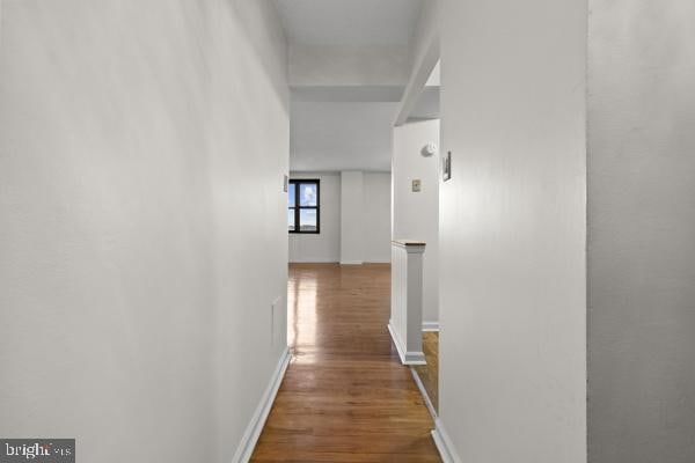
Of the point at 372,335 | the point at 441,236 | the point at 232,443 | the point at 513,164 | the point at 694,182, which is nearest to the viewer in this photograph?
the point at 694,182

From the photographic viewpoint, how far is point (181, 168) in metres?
1.07

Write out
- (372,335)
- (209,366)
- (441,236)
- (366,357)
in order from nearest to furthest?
(209,366), (441,236), (366,357), (372,335)

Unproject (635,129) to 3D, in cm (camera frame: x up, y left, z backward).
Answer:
(20, -55, -71)

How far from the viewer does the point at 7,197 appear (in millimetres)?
521

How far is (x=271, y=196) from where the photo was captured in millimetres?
2379

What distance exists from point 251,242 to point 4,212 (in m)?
1.36

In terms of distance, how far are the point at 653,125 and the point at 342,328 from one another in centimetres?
354

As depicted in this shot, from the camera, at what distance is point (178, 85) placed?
1.04m

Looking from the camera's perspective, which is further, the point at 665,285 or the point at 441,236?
the point at 441,236

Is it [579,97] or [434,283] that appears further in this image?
[434,283]

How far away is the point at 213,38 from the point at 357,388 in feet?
7.19

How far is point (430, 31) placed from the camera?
7.13 feet

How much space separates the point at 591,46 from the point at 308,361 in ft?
9.20

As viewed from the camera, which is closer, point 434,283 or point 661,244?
point 661,244

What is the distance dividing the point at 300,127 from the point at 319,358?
3718 millimetres

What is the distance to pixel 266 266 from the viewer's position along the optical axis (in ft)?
7.36

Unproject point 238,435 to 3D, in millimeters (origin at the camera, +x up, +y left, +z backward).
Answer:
(-899, 481, -1634)

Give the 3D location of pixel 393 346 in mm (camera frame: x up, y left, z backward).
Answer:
(-1052, -418, -3393)

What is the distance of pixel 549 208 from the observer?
848 millimetres

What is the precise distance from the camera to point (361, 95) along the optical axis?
130 inches

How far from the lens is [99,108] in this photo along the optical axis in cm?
71

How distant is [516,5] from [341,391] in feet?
7.46
